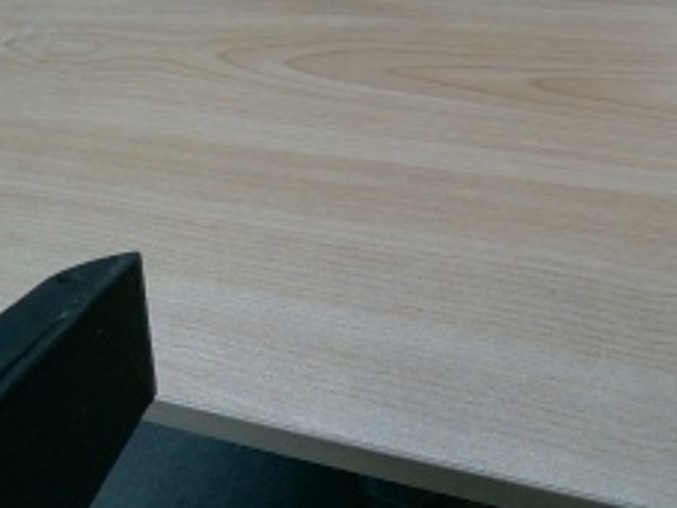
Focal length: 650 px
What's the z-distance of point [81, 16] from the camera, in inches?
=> About 15.3 in.
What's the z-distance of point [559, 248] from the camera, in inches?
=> About 9.0 in.
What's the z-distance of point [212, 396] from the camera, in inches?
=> About 8.6 in.
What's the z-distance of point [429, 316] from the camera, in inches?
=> About 8.7 in.
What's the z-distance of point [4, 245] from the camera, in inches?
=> About 10.8 in.
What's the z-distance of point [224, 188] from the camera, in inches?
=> About 10.8 in.
